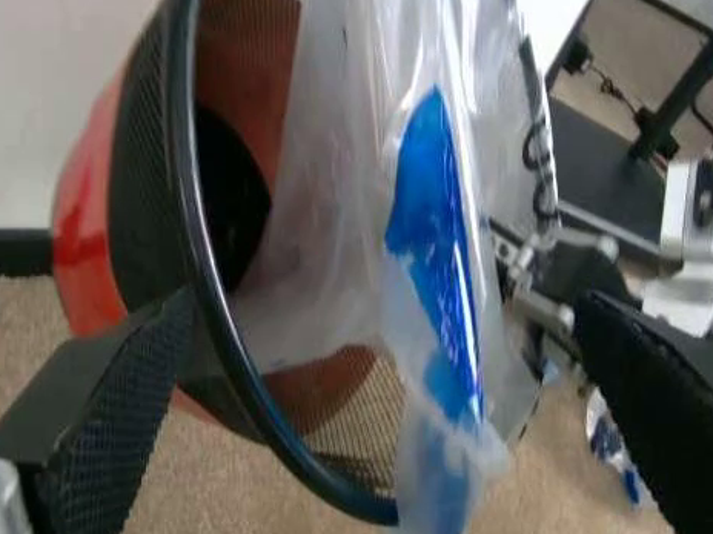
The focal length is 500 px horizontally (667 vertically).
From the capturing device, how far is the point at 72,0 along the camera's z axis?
41.6 centimetres

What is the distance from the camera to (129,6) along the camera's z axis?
1.432ft

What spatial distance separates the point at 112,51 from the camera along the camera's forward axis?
17.76 inches

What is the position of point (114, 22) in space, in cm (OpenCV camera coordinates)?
(-21.3, -16.1, 43.9)

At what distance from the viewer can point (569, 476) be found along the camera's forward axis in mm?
730

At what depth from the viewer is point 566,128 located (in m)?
1.32

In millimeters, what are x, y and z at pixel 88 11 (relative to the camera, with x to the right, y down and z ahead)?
(-228, -163, 425)

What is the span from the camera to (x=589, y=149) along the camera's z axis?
4.301ft

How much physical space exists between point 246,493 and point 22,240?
308 mm

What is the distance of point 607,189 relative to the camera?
1216mm

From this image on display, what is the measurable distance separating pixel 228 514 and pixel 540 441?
483mm

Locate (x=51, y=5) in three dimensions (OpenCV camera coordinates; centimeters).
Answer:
(-25.1, -16.1, 40.9)

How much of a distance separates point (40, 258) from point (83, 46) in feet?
0.65

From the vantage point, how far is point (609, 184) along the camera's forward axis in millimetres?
1237

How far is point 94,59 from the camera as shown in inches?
17.66
